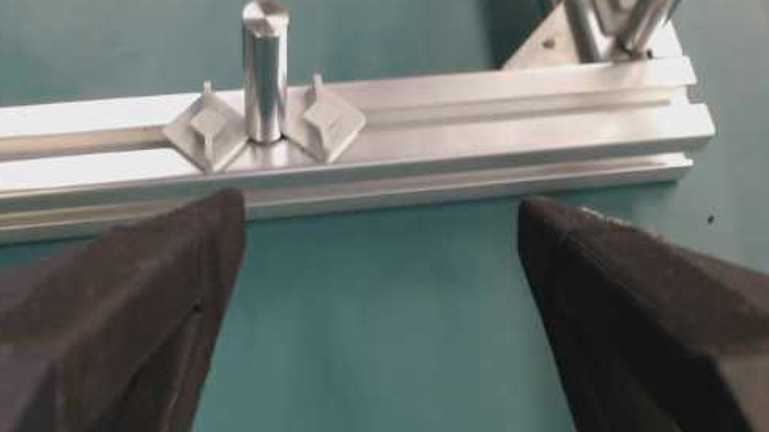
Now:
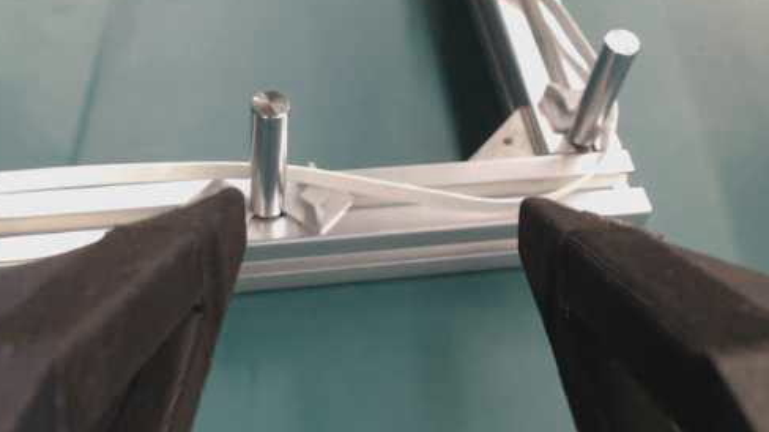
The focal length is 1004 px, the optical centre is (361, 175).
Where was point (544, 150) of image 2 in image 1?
[591, 56]
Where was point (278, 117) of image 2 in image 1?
[274, 34]
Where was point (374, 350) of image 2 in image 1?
[387, 292]
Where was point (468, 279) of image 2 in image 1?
[497, 207]
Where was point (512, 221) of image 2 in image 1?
[552, 146]
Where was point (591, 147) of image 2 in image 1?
[647, 53]
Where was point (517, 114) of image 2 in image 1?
[561, 9]
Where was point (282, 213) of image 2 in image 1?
[283, 137]
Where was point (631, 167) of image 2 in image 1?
[692, 79]
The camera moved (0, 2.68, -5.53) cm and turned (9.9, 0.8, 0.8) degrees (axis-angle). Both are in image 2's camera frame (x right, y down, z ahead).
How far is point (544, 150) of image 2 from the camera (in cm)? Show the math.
Match in image 1: (591, 56)
Lens distortion: small
Corrected for the turn = (591, 56) rotated by (-9.9, -0.8, -0.8) degrees = (575, 227)
Disparity in y = 227 - 150 = 77 px
Pixels from centre = 227 - 175 = 52 px
Depth = (focal length * move down - pixels from centre * move ahead) / disparity = (1004 * 2.68 - 52 * (-5.53)) / 77 = (2690.72 - (-287.56)) / 77 = 2978.28 / 77 = 38.7 cm
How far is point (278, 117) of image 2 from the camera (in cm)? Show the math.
Match in image 1: (274, 34)
Lens distortion: small
Corrected for the turn = (274, 34) rotated by (-9.9, -0.8, -0.8) degrees = (260, 210)
Disparity in y = 210 - 117 = 93 px
Pixels from centre = 210 - 175 = 35 px
Depth = (focal length * move down - pixels from centre * move ahead) / disparity = (1004 * 2.68 - 35 * (-5.53)) / 93 = (2690.72 - (-193.55)) / 93 = 2884.27 / 93 = 31.0 cm
